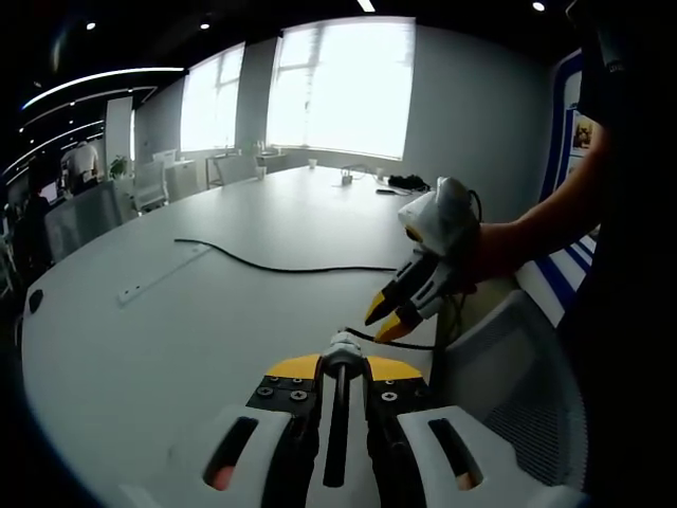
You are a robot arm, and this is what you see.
What depth does the camera see the gland near [344, 350] at? Reply in plain English. The gland near [344, 350] lies at roughly 4.6 inches from the camera.
How distant is pixel [180, 251] from the gland near [344, 350]? Reply in plain English. Between the gland near [344, 350] and pixel [180, 251], the distance is 23.9 inches.
Need to know the nearer one: pixel [331, 184] or pixel [193, 405]. Reply in plain English. Pixel [331, 184] and pixel [193, 405] differ in depth, and the closer of them is pixel [193, 405].
Compute the depth of pixel [180, 251] in camera coordinates. Reply in plain English. Measured from the camera, pixel [180, 251] is 20.1 inches away.
